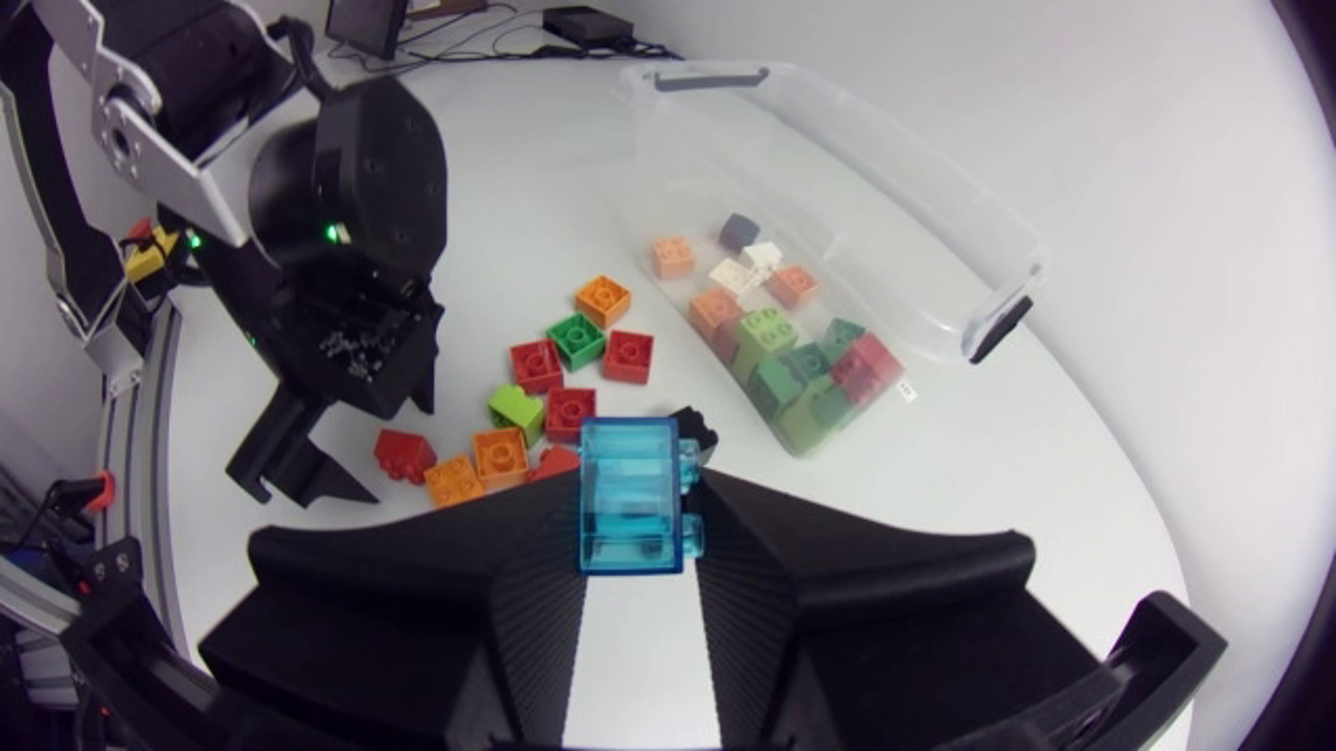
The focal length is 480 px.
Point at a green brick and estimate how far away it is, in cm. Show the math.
Pixel: (512, 407)
Endpoints: (490, 396), (541, 426)
Apparent size = √((541 − 490)² + (426 − 396)²) = 59 px
Real size ≈ 3.7 cm
Depth = focal length × real size ÷ apparent size = 480 × 3.7 ÷ 59 = 30.1 cm
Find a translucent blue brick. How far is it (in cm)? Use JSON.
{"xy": [637, 466], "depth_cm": 9.9}
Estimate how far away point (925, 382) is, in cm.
37.6
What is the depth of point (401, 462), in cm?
25.4
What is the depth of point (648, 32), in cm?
88.8
